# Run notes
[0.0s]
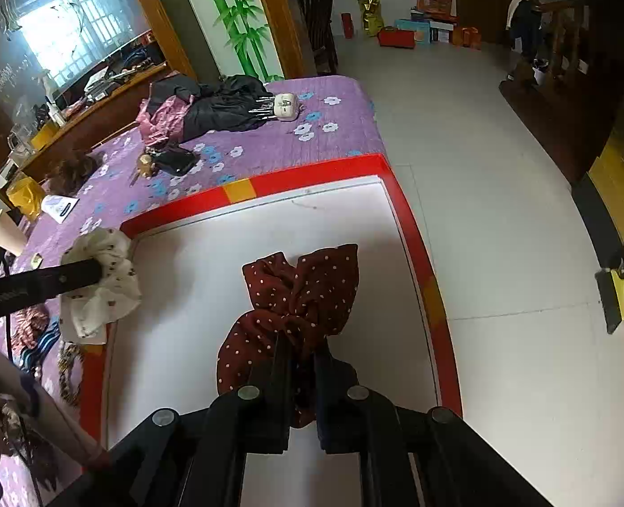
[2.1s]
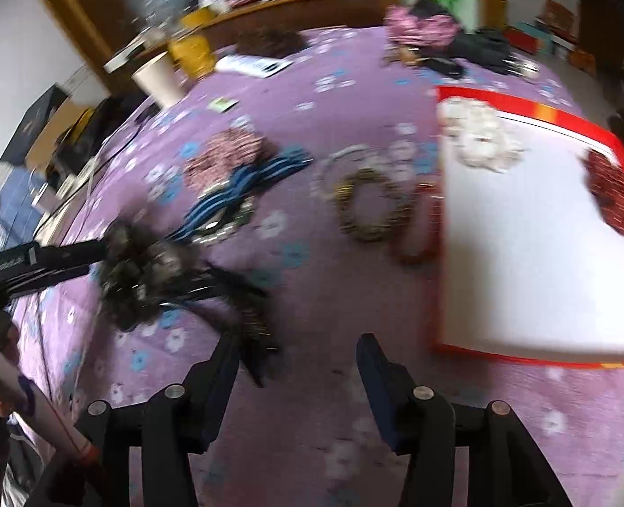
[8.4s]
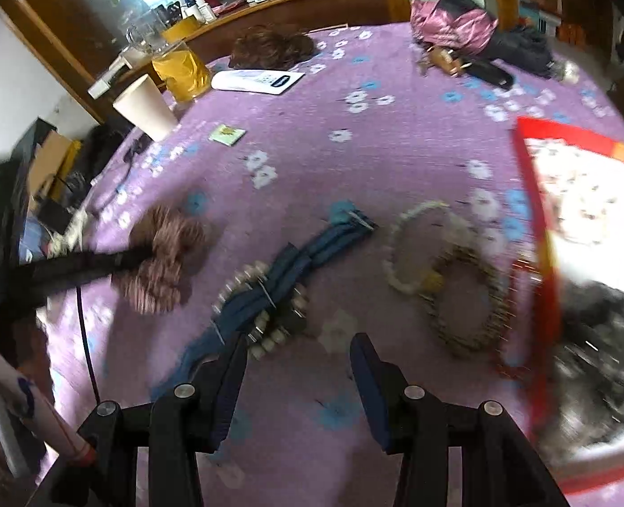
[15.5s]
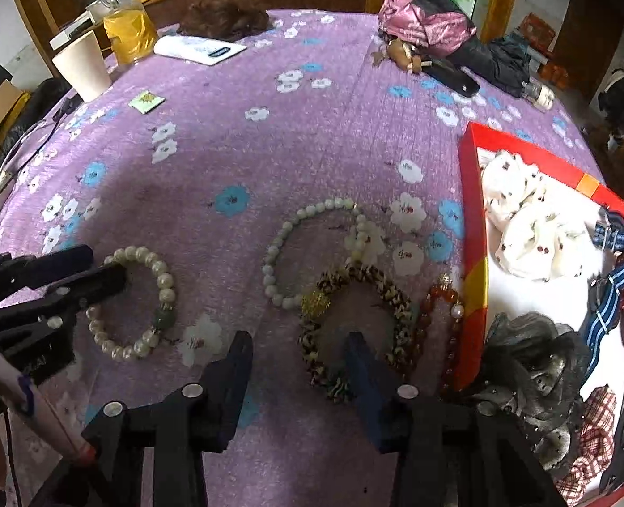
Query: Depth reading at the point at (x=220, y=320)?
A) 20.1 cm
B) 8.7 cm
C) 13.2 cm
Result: C) 13.2 cm
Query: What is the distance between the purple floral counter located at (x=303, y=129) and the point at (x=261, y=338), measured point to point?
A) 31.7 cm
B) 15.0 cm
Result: B) 15.0 cm
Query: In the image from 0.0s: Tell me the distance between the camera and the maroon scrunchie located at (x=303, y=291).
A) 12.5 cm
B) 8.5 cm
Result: A) 12.5 cm
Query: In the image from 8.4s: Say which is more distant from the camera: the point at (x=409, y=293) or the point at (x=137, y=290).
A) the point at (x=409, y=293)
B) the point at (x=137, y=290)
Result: B) the point at (x=137, y=290)
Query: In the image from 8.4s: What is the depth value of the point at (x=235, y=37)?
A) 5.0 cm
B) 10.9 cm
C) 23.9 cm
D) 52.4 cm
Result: D) 52.4 cm
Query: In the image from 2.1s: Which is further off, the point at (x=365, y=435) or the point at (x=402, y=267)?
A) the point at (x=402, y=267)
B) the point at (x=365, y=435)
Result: A) the point at (x=402, y=267)
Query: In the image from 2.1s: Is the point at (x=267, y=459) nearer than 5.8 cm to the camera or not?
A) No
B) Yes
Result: A) No
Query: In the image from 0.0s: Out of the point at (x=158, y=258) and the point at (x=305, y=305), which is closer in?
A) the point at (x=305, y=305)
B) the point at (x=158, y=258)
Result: A) the point at (x=305, y=305)
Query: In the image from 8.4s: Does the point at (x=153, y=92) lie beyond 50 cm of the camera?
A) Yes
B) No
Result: B) No
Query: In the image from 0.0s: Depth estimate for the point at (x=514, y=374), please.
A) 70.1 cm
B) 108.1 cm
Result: A) 70.1 cm
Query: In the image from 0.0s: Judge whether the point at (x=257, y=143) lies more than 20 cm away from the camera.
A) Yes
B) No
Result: A) Yes
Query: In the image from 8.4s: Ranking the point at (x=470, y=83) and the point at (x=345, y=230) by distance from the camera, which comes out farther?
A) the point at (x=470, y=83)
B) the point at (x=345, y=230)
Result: A) the point at (x=470, y=83)
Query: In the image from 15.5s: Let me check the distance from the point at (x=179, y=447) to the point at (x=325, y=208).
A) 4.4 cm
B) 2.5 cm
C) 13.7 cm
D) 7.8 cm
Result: C) 13.7 cm
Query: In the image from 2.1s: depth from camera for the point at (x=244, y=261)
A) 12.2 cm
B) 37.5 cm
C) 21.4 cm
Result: C) 21.4 cm
